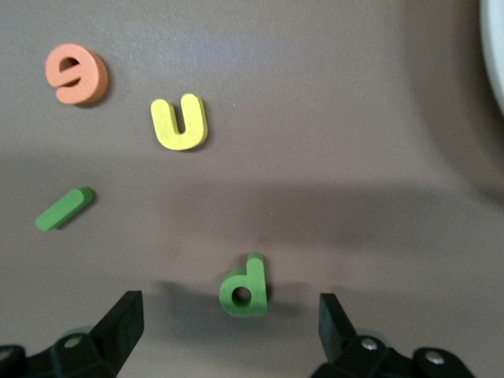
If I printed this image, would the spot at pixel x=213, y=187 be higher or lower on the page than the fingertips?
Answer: Higher.
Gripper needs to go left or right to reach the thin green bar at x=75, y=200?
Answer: Left.
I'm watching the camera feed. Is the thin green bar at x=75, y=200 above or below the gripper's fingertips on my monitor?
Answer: Above.
